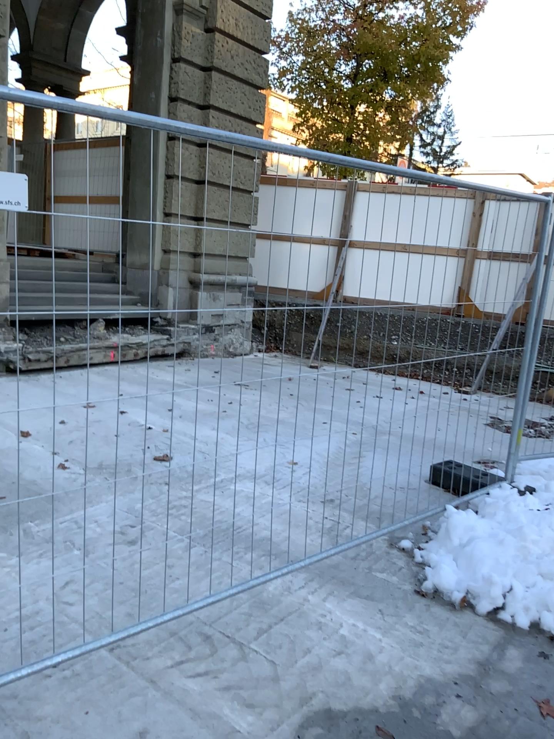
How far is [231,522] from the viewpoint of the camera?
3568 mm

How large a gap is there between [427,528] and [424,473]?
2.96ft

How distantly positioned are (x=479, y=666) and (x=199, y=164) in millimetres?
2182

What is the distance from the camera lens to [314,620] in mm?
2682

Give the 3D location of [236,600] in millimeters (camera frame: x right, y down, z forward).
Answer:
(-178, 1082, 2791)

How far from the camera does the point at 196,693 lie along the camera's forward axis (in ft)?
7.27

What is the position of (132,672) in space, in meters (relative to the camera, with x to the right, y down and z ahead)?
(-0.53, 1.16, 2.30)

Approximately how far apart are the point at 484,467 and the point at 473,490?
1.10 feet

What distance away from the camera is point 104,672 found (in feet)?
7.47

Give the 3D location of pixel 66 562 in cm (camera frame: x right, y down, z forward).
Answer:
(-95, 91, 280)

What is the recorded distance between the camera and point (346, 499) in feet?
13.1

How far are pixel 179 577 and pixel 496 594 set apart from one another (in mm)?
1493

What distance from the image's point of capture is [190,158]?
2.07 meters

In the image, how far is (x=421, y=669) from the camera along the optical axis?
2.40 m

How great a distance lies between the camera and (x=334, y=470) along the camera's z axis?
173 inches

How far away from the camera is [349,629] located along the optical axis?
2.63 m

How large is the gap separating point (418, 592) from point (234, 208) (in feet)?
6.55
